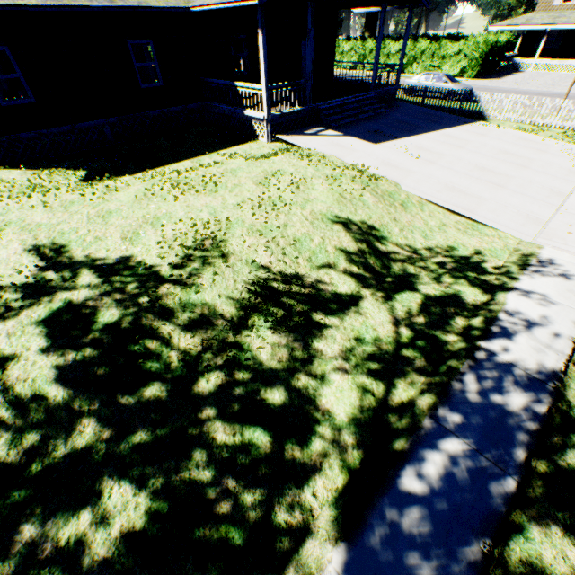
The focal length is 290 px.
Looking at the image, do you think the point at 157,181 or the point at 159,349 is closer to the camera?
the point at 159,349

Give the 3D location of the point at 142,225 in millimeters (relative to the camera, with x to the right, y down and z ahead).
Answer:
(-3614, -1533, 7160)

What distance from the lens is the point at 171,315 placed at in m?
5.26

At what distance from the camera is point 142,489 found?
361 cm

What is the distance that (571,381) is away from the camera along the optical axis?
4.50m

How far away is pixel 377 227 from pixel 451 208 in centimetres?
285

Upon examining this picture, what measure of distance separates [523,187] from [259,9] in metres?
10.8

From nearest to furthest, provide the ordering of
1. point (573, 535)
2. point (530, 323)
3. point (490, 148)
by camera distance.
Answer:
1. point (573, 535)
2. point (530, 323)
3. point (490, 148)

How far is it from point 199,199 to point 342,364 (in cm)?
601

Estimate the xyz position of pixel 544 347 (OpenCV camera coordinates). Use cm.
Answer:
(445, 104, 498)

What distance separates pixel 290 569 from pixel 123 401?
310 cm

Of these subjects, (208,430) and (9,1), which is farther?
(9,1)

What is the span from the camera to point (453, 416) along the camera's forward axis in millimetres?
4148

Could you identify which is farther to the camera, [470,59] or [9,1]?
[470,59]

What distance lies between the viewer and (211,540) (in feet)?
10.8

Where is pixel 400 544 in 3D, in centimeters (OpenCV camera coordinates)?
(123, 280, 314)

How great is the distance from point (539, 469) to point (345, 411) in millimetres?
2447

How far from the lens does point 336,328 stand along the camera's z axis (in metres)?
5.48

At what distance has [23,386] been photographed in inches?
167

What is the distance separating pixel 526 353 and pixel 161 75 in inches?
650

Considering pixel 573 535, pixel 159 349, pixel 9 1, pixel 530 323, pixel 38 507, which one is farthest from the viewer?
pixel 9 1

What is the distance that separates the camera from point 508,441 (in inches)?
153

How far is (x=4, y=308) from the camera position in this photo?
5.25 metres
